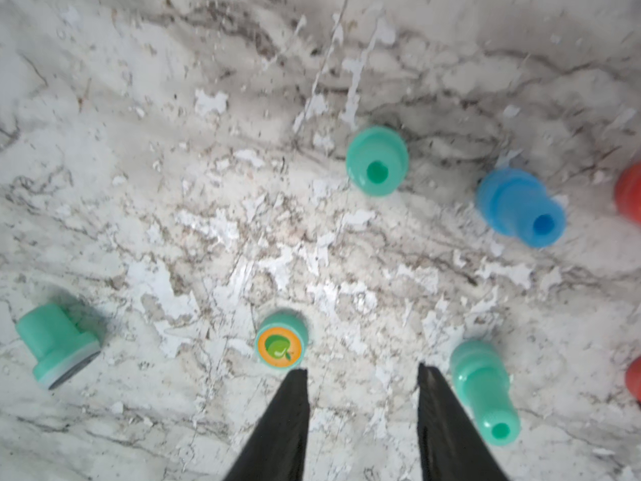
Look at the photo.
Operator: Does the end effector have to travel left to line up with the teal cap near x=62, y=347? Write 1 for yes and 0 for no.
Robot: 1
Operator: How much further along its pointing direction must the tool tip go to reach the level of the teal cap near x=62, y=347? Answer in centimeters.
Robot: around 5.2 centimeters
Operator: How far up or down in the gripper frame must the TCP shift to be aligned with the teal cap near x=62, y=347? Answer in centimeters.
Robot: down: 4.5 centimeters
